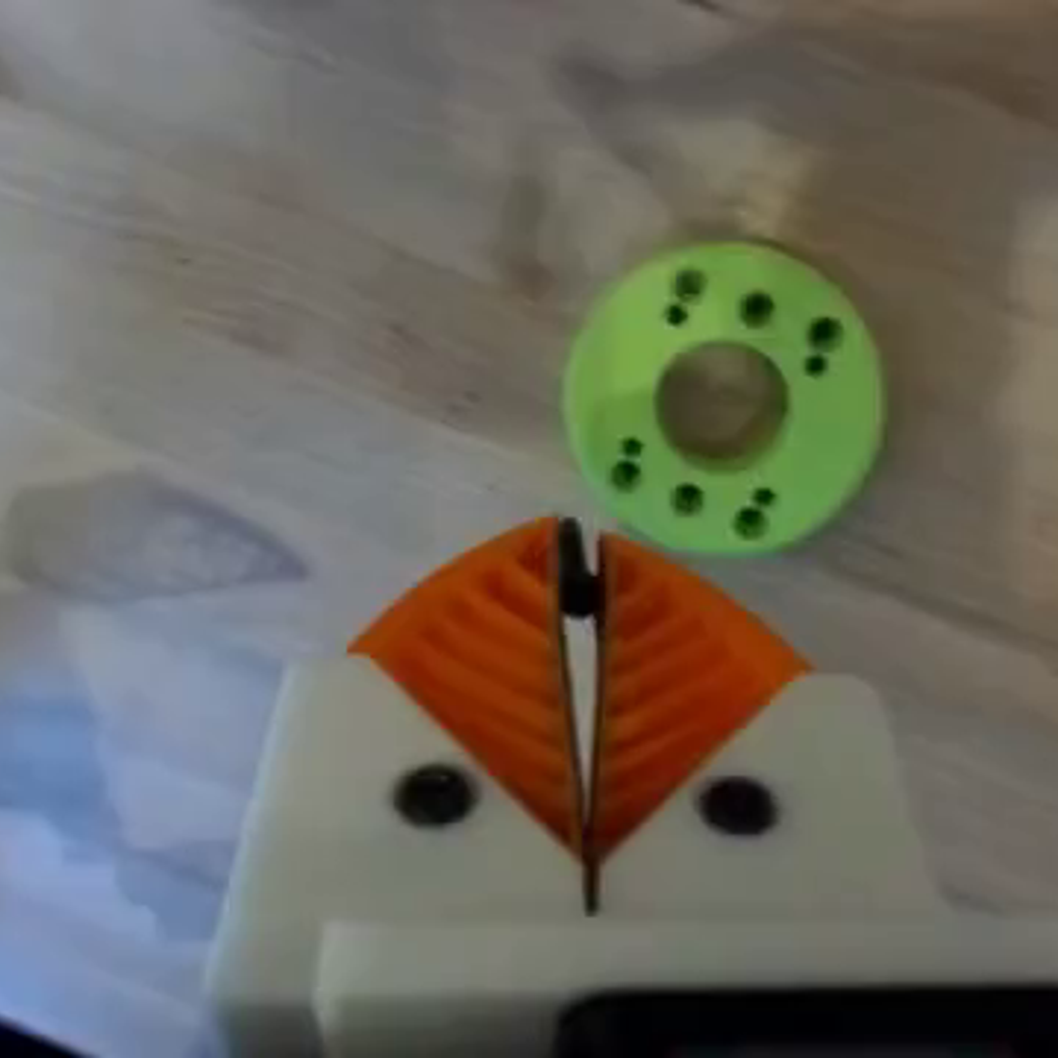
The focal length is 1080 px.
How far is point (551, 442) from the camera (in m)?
0.332
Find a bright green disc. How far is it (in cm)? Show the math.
Pixel: (724, 292)
Edge pixels: (565, 399), (883, 399)
Apparent span = 883 - 565 = 318 px
Actual span ≈ 8.8 cm
Depth = focal length × actual span / apparent span = 1080 × 8.8 / 318 = 29.9 cm
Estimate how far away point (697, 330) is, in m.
0.295
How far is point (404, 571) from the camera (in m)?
0.353
